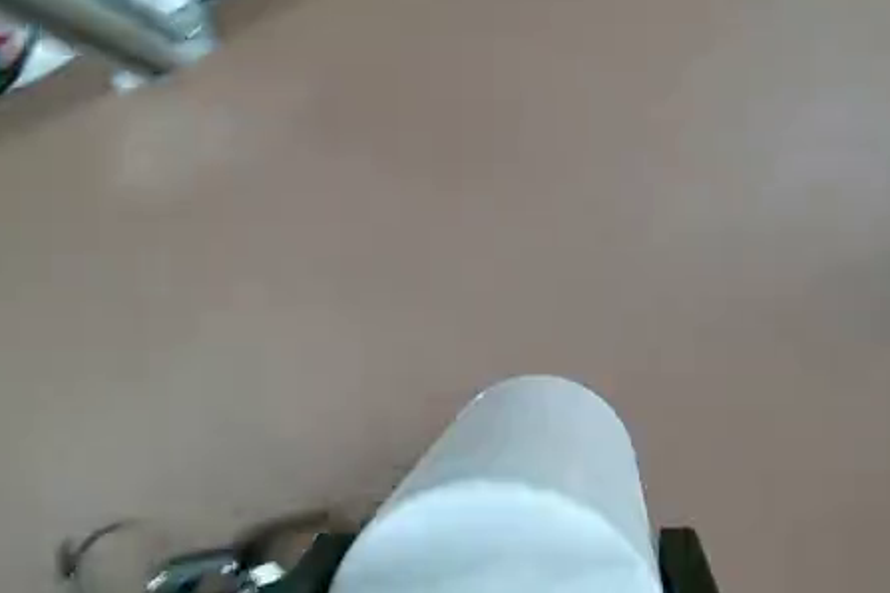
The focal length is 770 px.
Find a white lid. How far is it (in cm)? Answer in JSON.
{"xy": [502, 588], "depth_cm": 11.8}
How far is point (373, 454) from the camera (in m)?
0.53
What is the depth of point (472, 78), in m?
0.52
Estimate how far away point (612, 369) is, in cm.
51.0
